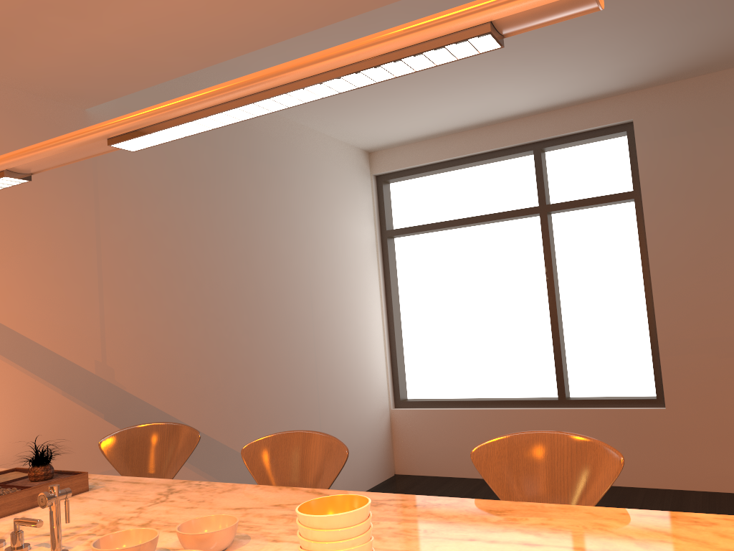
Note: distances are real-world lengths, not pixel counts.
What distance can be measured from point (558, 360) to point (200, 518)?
4.20 metres

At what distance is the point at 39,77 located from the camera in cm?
283

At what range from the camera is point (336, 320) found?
17.0 feet

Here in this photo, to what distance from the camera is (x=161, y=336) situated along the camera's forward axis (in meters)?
3.54

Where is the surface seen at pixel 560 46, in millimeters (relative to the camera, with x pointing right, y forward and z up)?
(1198, 3941, 1415)

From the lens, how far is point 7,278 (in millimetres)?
2805

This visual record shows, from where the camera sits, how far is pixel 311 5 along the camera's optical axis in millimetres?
2387

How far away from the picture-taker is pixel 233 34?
8.42ft

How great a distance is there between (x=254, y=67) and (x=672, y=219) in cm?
319

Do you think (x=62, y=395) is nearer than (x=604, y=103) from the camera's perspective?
Yes

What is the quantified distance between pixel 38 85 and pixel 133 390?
1558 millimetres

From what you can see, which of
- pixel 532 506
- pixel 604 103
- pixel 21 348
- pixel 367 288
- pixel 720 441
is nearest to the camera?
pixel 532 506

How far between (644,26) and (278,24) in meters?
2.37

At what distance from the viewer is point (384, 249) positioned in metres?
6.02

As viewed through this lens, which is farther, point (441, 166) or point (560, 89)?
point (441, 166)

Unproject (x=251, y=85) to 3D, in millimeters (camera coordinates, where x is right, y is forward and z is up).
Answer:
(-219, 1200, 358)

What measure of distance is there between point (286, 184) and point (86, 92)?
6.19ft

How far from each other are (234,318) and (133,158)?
117cm

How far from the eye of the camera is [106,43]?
2560mm

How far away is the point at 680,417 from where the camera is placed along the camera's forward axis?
15.3ft

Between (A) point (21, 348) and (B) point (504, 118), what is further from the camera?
(B) point (504, 118)

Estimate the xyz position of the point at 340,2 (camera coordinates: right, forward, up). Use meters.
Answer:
(-0.10, 2.38, 1.02)

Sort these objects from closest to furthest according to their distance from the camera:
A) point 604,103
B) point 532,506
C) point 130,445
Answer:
point 532,506 → point 130,445 → point 604,103
